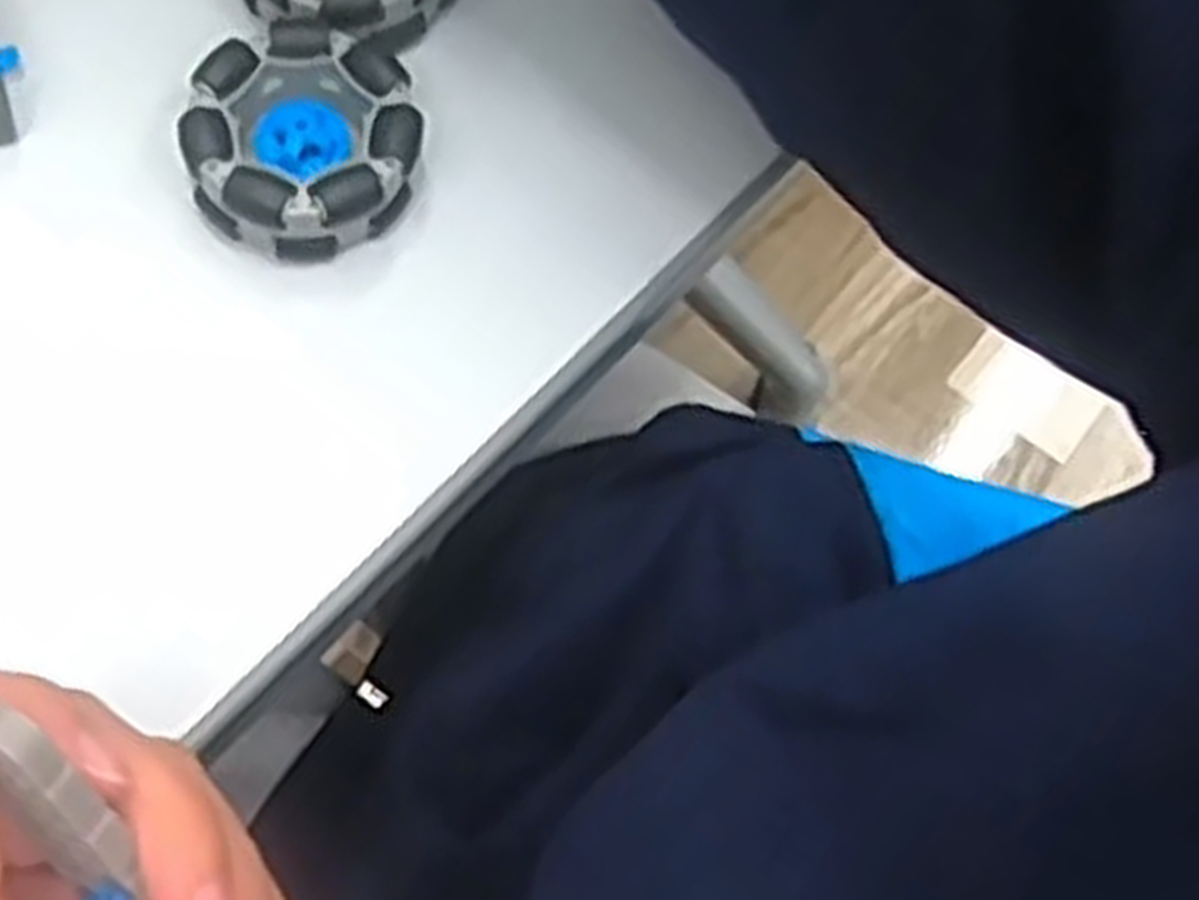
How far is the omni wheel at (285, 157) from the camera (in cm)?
39.8
